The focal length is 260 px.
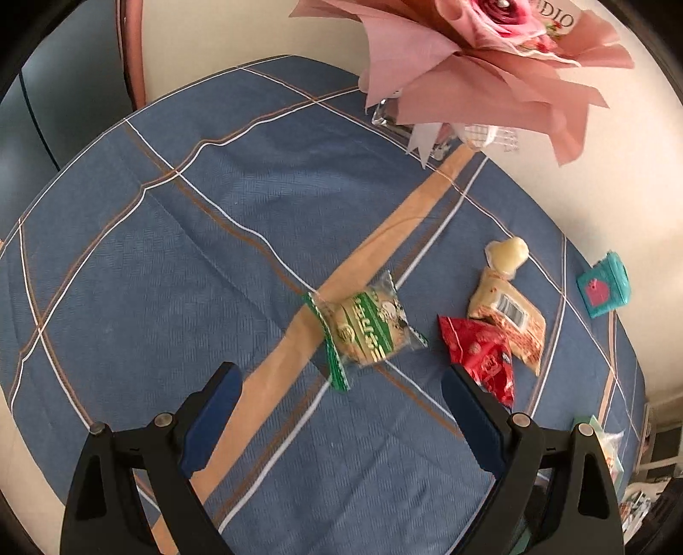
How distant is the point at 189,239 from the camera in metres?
0.18

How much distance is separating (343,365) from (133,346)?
0.501ft

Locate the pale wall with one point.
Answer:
(619, 179)

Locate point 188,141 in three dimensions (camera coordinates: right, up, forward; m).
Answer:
(-0.168, 0.169, 0.219)

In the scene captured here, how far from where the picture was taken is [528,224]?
11.75 inches

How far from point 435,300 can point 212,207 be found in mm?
204

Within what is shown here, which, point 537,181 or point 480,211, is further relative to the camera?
point 537,181

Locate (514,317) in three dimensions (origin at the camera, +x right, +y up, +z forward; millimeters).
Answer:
(150, -20, 190)

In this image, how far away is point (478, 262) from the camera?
0.794ft

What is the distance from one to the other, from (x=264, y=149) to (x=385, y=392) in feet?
0.82

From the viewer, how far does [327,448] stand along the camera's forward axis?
15.1cm

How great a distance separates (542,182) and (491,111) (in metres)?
0.27

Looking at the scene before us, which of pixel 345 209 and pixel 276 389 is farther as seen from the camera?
pixel 345 209

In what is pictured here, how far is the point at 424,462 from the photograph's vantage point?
0.523ft

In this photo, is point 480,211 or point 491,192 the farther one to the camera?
point 491,192

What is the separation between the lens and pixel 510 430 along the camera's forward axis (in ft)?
0.20

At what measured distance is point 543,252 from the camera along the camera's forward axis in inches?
11.22

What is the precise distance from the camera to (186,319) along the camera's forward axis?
0.16m
